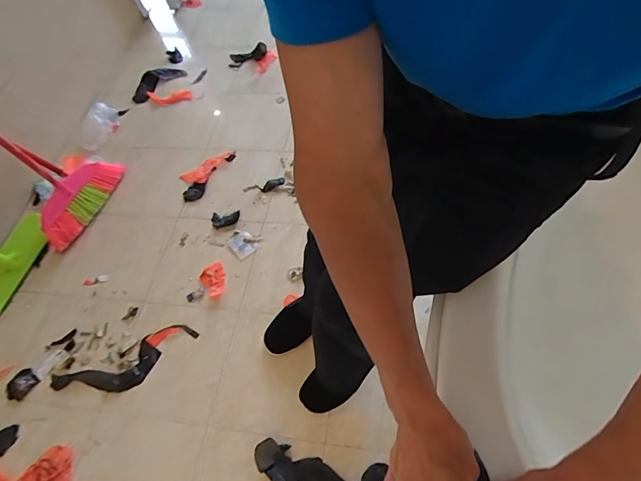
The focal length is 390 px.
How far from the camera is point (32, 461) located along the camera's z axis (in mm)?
958

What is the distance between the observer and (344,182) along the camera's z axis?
28.6cm

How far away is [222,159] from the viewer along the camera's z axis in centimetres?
141.1

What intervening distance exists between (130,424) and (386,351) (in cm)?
93.8

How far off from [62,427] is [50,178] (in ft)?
2.566

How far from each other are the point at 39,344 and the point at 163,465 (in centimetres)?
53.3

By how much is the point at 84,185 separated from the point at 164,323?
1.878 feet

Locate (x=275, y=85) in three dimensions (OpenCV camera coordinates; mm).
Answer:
(-168, -598, 1525)

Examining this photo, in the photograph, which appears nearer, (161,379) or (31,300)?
(161,379)

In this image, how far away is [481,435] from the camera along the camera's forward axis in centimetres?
38.7

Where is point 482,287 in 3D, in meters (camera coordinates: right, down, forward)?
(0.197, 0.057, 0.455)

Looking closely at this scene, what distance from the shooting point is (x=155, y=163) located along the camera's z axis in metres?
1.448

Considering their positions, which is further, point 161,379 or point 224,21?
point 224,21

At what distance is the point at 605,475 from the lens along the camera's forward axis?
283 mm

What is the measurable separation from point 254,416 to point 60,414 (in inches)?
18.96

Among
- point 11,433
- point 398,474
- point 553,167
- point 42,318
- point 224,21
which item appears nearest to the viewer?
point 398,474

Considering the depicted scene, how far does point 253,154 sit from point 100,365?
78.8cm

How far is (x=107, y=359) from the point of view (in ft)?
3.563

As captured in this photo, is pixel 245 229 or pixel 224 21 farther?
pixel 224 21

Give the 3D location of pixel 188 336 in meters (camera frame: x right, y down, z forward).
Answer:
(-0.360, 0.265, 1.104)

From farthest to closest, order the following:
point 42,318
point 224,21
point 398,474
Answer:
point 224,21 → point 42,318 → point 398,474

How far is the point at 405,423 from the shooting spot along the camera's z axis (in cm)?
33.4

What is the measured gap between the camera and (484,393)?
407 mm
